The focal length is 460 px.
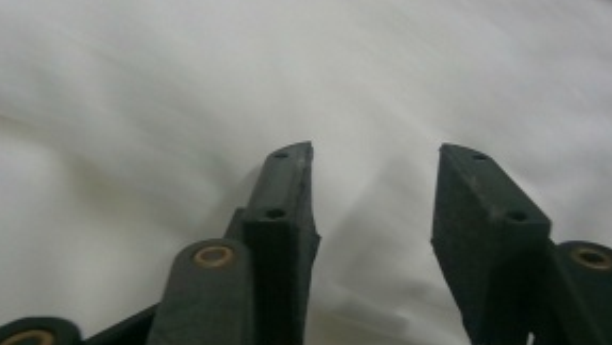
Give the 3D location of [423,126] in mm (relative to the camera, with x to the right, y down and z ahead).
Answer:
(48, -19, 185)

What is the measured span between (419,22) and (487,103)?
1.86 inches

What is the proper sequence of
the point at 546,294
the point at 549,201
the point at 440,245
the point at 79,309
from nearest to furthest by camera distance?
the point at 546,294
the point at 440,245
the point at 79,309
the point at 549,201

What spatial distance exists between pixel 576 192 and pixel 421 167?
0.07 meters

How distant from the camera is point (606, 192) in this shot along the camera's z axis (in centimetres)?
19.0

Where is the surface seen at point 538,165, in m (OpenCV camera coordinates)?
(0.099, -0.003, 0.192)

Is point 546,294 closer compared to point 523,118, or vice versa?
point 546,294

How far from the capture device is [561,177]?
19.1cm

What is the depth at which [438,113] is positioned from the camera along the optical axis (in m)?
0.19

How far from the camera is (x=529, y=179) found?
0.623 feet

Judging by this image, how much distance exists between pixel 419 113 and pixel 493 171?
3.88 inches

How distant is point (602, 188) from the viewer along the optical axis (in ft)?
0.62

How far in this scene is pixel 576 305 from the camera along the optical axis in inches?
2.41

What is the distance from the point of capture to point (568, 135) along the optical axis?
0.641 ft

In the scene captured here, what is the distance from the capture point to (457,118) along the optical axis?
191mm

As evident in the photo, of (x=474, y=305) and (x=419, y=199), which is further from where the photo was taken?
(x=419, y=199)

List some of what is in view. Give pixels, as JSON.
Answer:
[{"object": "white cloth", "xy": [203, 52]}]

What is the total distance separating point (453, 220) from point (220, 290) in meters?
0.05
